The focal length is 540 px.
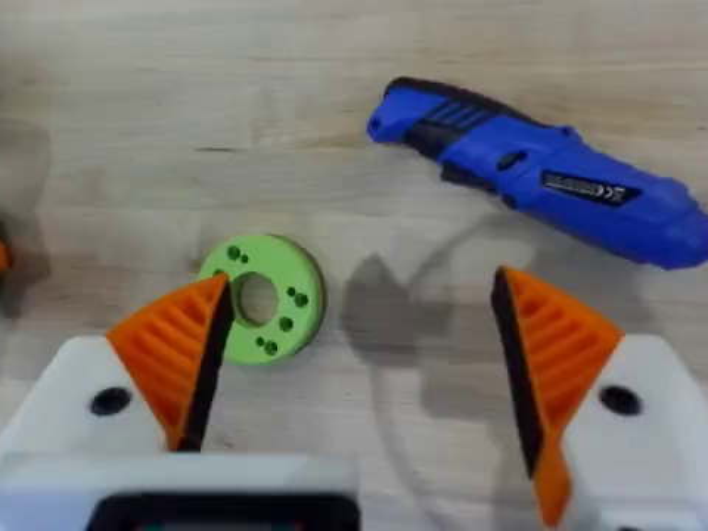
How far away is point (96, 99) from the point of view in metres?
0.416

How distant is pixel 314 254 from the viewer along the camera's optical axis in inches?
14.70

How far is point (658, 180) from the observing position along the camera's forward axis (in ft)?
0.951

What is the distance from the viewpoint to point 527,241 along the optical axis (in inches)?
13.47

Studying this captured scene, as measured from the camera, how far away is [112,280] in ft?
1.345

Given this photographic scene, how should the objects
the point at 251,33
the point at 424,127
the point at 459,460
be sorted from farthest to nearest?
1. the point at 251,33
2. the point at 459,460
3. the point at 424,127

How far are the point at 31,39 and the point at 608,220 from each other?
1.480 ft

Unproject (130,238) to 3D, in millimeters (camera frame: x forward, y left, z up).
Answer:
(407, 169, 21)

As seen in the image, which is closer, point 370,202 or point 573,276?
point 573,276

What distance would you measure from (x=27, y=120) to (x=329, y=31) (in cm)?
25.7

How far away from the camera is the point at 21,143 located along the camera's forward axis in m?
0.431

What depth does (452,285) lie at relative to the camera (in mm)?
352

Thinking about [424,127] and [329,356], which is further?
[329,356]

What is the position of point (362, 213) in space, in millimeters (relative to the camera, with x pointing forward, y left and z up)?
(367, -5, 36)

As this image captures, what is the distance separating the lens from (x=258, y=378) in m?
0.382

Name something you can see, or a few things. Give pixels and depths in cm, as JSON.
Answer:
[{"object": "disc", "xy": [261, 300], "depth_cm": 38.0}, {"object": "screwdriver", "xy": [549, 176], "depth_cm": 29.5}]

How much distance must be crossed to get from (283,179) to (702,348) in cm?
28.4

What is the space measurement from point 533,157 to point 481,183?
34 mm
